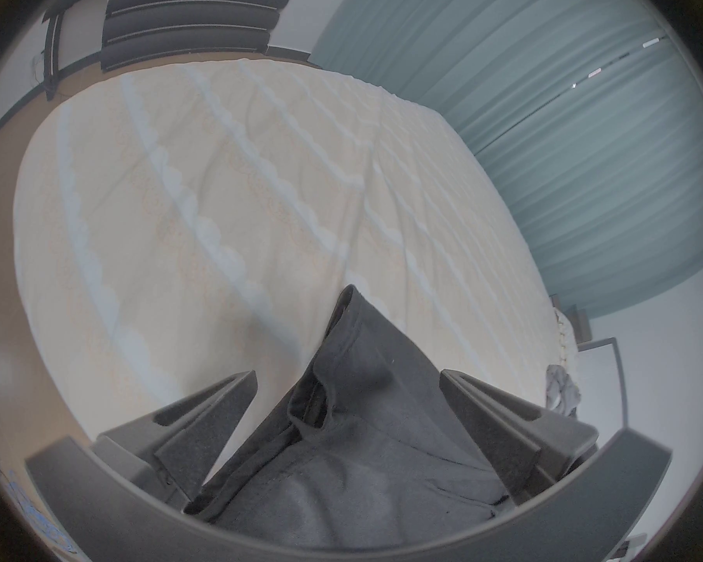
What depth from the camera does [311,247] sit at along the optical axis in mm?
158

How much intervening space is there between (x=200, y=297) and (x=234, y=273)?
2.6cm

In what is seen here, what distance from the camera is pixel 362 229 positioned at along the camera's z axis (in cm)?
19.6

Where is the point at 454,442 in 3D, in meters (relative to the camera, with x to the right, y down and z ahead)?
(0.106, 0.167, 0.159)

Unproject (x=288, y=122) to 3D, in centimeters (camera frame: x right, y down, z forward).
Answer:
(-7.3, -18.7, 19.2)

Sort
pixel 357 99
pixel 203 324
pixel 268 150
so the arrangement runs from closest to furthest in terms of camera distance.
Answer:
pixel 203 324 → pixel 268 150 → pixel 357 99

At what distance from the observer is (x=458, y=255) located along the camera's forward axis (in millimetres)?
301

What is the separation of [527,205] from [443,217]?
1323 mm

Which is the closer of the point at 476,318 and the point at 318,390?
the point at 318,390

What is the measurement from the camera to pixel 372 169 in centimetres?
24.3

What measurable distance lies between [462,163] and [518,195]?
0.862m

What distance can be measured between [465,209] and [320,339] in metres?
0.440

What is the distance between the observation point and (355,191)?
0.208 meters

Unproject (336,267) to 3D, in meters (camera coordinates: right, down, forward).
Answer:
(-0.012, -0.011, 0.164)

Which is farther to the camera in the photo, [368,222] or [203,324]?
[368,222]

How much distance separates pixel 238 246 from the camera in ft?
0.412

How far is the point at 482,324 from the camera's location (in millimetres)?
280

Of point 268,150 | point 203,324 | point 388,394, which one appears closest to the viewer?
point 203,324

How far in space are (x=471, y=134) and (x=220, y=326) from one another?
1.612 m

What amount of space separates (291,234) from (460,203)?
15.90 inches

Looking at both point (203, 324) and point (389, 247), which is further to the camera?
point (389, 247)

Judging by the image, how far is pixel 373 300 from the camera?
17.5 cm

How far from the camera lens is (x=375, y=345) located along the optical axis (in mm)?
157
